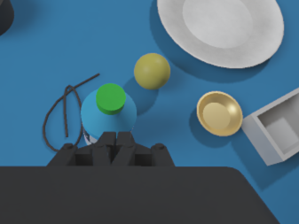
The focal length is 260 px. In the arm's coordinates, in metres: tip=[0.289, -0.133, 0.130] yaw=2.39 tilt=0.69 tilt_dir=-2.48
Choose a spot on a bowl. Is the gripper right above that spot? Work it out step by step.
Bowl: at (219, 113)
Spot straight below the gripper: (106, 188)
Error right in the picture ≈ 0.180 m
Error up in the picture ≈ 0.121 m
Picture right, in the arm's axes = (cos(yaw), sin(yaw)) = (cos(2.39), sin(2.39)) = (-0.731, 0.683)
Picture up, in the arm's axes = (-sin(yaw), cos(yaw)) = (-0.683, -0.731)
Move = error right × picture right + error up × picture up = 0.180 × (-0.731, 0.683) + 0.121 × (-0.683, -0.731) = (-0.214, 0.034) m
New position = tip + move = (0.289, -0.133) + (-0.214, 0.034) = (0.075, -0.099) m
Length of the move = √((-0.214)² + 0.034²) = 0.217 m
Lined up (within 0.02 m)? 0.217 ≥ 0.02, so no
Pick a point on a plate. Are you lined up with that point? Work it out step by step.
Plate: at (220, 14)
Spot straight below the gripper: (106, 188)
Error right in the picture ≈ 0.205 m
Error up in the picture ≈ 0.328 m
Picture right, in the arm's axes = (cos(yaw), sin(yaw)) = (cos(2.39), sin(2.39)) = (-0.731, 0.683)
Picture up, in the arm's axes = (-sin(yaw), cos(yaw)) = (-0.683, -0.731)
Move = error right × picture right + error up × picture up = 0.205 × (-0.731, 0.683) + 0.328 × (-0.683, -0.731) = (-0.374, -0.100) m
New position = tip + move = (0.289, -0.133) + (-0.374, -0.100) = (-0.085, -0.233) m
Length of the move = √((-0.374)² + (-0.100)²) = 0.387 m
Lined up (within 0.02 m)? 0.387 ≥ 0.02, so no
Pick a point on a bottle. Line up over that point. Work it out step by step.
Bottle: at (107, 112)
Spot straight below the gripper: (106, 188)
Error right in the picture ≈ -0.006 m
Error up in the picture ≈ 0.062 m
Picture right, in the arm's axes = (cos(yaw), sin(yaw)) = (cos(2.39), sin(2.39)) = (-0.731, 0.683)
Picture up, in the arm's axes = (-sin(yaw), cos(yaw)) = (-0.683, -0.731)
Move = error right × picture right + error up × picture up = -0.006 × (-0.731, 0.683) + 0.062 × (-0.683, -0.731) = (-0.038, -0.049) m
New position = tip + move = (0.289, -0.133) + (-0.038, -0.049) = (0.251, -0.182) m
Length of the move = √((-0.038)² + (-0.049)²) = 0.062 m
Lined up already (within 0.02 m)? 0.062 ≥ 0.02, so no
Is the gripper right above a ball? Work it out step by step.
Ball: at (152, 71)
Spot straight below the gripper: (106, 188)
Error right in the picture ≈ 0.058 m
Error up in the picture ≈ 0.162 m
Picture right, in the arm's axes = (cos(yaw), sin(yaw)) = (cos(2.39), sin(2.39)) = (-0.731, 0.683)
Picture up, in the arm's axes = (-sin(yaw), cos(yaw)) = (-0.683, -0.731)
Move = error right × picture right + error up × picture up = 0.058 × (-0.731, 0.683) + 0.162 × (-0.683, -0.731) = (-0.153, -0.079) m
New position = tip + move = (0.289, -0.133) + (-0.153, -0.079) = (0.136, -0.212) m
Length of the move = √((-0.153)² + (-0.079)²) = 0.172 m
Lined up (within 0.02 m)? 0.172 ≥ 0.02, so no
